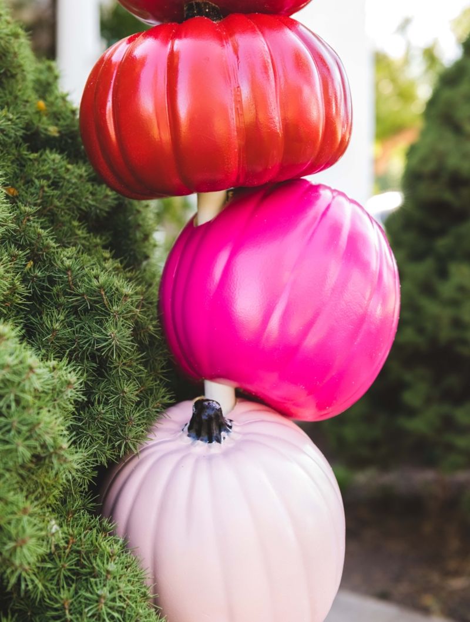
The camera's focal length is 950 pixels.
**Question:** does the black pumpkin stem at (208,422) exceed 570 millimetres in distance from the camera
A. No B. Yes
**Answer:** B. Yes

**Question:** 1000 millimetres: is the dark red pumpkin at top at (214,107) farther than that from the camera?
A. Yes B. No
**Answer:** B. No

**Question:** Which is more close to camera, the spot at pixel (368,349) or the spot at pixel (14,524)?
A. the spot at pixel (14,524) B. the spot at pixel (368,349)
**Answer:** A. the spot at pixel (14,524)

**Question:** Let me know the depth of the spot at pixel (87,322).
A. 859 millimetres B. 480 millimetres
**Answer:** A. 859 millimetres

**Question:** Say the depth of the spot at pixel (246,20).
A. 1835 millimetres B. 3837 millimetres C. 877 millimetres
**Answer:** C. 877 millimetres

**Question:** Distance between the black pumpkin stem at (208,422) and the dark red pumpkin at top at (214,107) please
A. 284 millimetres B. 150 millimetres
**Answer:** A. 284 millimetres

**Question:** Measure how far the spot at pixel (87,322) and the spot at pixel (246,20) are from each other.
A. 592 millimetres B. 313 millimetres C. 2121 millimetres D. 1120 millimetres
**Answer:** B. 313 millimetres

